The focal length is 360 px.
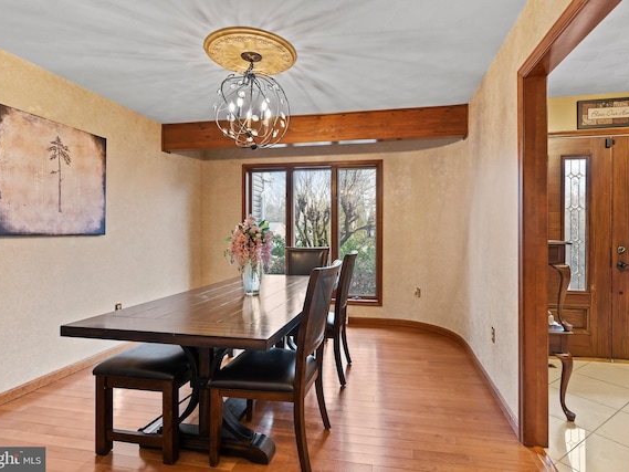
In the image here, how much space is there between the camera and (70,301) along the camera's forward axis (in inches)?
121

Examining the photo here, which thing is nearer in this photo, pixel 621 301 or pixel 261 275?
pixel 261 275

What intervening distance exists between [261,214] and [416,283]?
2.25 meters

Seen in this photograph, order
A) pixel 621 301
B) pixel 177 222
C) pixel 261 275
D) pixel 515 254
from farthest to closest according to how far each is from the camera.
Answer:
pixel 177 222 > pixel 621 301 > pixel 261 275 > pixel 515 254

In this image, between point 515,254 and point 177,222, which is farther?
point 177,222

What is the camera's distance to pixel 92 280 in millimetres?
3281

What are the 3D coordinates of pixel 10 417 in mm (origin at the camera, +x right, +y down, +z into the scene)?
(-1923, 1148, 2346)

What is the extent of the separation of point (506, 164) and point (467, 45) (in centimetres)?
83

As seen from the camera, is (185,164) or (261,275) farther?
(185,164)

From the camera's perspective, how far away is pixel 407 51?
2459 mm

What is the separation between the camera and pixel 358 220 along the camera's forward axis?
4.71 meters

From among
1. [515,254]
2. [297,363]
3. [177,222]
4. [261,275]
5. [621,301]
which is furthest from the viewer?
[177,222]

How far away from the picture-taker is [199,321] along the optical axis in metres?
1.78

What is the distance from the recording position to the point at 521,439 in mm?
1986

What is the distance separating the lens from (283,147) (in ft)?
14.8

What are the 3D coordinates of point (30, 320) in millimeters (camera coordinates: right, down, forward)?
(-2096, 620, 2733)

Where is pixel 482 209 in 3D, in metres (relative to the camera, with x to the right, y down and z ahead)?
(1.39, -0.22, 2.98)

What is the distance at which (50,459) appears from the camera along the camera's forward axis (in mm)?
1895

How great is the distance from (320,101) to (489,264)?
6.85 feet

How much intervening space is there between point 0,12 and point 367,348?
145 inches

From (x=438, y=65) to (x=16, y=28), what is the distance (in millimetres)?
2768

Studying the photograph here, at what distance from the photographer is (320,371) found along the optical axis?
6.90 feet

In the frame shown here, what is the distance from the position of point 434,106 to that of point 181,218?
322cm
